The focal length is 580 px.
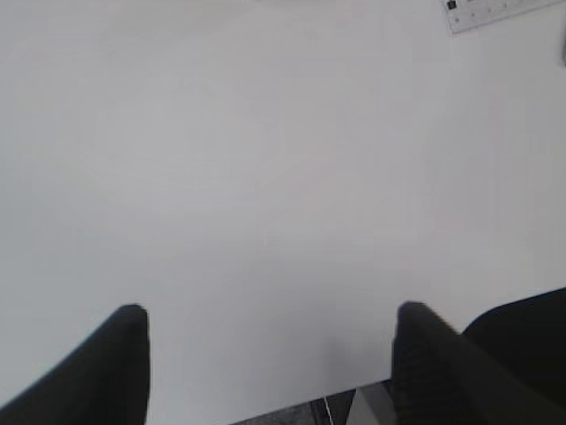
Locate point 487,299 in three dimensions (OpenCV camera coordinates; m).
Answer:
(0.128, 0.055, 0.376)

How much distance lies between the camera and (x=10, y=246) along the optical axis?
371 mm

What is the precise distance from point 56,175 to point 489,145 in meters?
0.277

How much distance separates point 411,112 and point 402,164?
0.111 ft

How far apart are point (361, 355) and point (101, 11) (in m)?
0.277

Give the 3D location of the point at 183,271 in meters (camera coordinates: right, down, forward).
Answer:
(-0.064, 0.038, 0.373)

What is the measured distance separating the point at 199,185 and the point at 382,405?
65.8 centimetres

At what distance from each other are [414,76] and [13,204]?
0.886 ft

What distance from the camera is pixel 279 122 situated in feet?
1.227

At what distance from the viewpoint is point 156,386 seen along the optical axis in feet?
1.225

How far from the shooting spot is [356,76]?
37.5cm

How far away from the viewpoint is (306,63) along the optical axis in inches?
14.73

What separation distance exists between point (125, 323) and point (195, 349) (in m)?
0.277

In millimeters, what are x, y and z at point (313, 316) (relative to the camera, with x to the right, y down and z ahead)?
(19, 66, 375)

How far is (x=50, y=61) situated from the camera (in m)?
0.372

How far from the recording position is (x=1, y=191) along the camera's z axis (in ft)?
1.217

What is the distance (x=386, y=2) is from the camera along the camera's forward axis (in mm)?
375

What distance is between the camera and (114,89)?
37.2cm
